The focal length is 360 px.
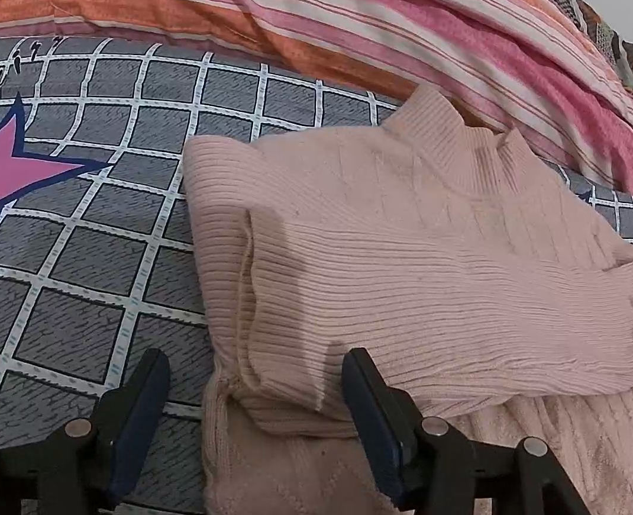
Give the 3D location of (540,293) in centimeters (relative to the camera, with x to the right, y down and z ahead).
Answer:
(12.9, 1.9, 17.8)

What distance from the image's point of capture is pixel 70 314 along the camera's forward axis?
111mm

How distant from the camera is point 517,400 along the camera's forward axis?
0.427 ft

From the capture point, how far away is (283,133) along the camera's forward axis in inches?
9.08

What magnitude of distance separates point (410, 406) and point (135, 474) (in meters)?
0.071

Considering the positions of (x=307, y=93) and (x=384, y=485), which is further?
(x=307, y=93)

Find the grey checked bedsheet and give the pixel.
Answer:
(73, 327)

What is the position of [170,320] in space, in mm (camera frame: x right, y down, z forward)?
(-54, 24, 126)

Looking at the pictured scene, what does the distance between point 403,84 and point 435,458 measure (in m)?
0.277

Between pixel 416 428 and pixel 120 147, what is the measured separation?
22.0 cm

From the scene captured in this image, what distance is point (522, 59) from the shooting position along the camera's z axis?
0.253 m

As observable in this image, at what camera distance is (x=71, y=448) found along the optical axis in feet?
0.186

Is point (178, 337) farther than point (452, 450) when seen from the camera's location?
Yes

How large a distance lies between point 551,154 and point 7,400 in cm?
42.8

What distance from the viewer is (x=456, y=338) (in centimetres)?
13.5

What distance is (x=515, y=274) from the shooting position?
18.1 cm

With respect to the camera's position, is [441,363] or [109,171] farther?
[109,171]

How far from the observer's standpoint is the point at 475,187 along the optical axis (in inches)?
9.79
